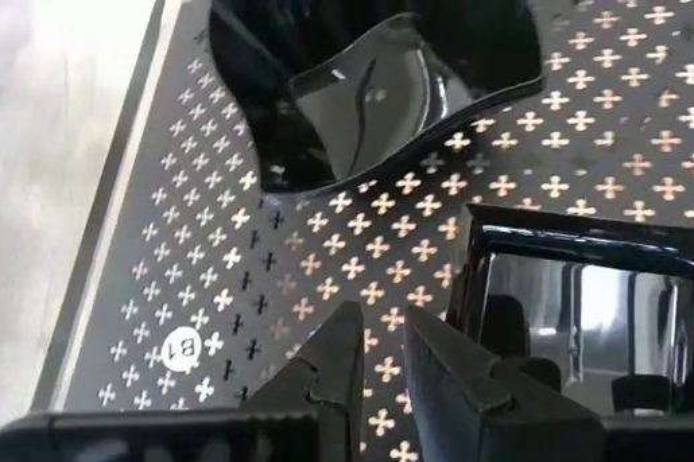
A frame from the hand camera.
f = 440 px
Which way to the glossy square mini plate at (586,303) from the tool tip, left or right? I'm going with right.
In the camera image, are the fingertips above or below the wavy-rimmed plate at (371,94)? In the camera image, the fingertips are below the wavy-rimmed plate at (371,94).
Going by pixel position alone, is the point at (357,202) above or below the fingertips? In the camera image, the point at (357,202) is above the fingertips.
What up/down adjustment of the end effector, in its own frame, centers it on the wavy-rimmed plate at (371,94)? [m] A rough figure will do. Move the gripper 0.05 meters up.
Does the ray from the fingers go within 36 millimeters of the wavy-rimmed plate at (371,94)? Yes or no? no
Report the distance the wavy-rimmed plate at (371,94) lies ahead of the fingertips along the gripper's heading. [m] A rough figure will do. The wavy-rimmed plate at (371,94) is 0.07 meters ahead.
